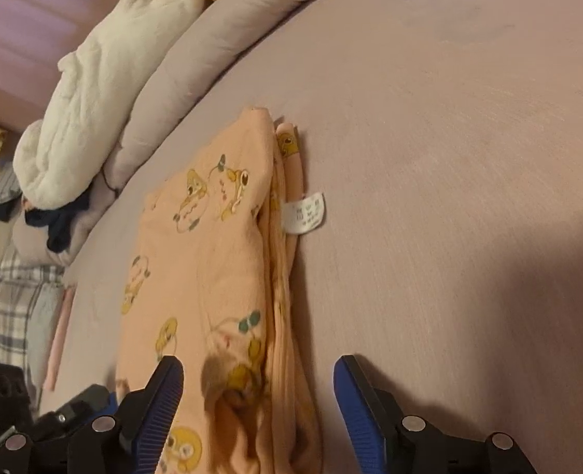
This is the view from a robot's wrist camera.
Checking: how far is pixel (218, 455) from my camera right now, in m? It's 0.100 m away.
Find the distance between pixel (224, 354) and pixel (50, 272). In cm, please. The distance is about 102.2 cm.
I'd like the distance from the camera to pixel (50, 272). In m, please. Pixel (50, 272) sits about 0.814 m away.
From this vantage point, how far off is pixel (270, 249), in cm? 14.0 cm.
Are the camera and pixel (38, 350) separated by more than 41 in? No
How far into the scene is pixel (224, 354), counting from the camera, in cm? It's 11.6 cm away.
